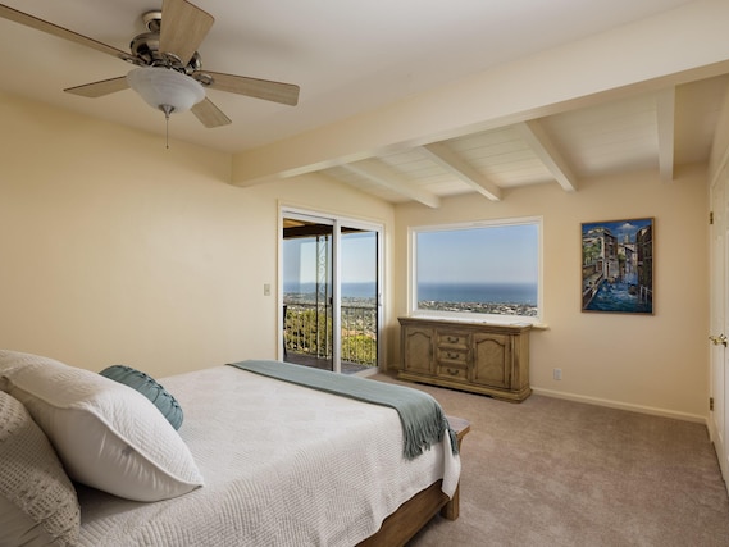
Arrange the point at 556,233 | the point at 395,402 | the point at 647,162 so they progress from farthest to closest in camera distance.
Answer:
1. the point at 556,233
2. the point at 647,162
3. the point at 395,402

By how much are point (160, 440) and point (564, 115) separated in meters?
2.94

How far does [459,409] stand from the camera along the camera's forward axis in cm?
392

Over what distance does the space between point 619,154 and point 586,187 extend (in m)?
0.73

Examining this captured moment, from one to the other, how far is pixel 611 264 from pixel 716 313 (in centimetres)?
109

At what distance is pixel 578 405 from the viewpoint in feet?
13.2

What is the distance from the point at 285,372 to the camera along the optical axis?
2605mm

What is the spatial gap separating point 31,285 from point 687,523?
4.10 metres

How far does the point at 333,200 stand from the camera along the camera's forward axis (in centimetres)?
469

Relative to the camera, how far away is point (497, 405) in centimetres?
404

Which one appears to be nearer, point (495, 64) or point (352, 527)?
point (352, 527)

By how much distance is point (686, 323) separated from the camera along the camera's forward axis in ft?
11.8

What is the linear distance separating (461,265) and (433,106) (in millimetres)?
3027

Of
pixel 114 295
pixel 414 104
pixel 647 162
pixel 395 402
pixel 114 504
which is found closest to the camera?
pixel 114 504

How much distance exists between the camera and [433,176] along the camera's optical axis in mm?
4319

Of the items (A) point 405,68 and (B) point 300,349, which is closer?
(A) point 405,68

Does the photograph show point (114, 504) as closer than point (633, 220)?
Yes

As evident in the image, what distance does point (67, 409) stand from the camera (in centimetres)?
110

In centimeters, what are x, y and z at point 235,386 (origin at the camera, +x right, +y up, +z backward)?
(-73, -64, -233)

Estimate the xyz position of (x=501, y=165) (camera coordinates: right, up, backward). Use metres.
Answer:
(1.32, 1.03, -3.84)

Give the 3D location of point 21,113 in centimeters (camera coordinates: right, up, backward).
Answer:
(-218, 102, -263)

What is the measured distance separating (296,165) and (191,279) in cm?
132

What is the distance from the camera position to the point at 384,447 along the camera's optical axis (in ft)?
5.75
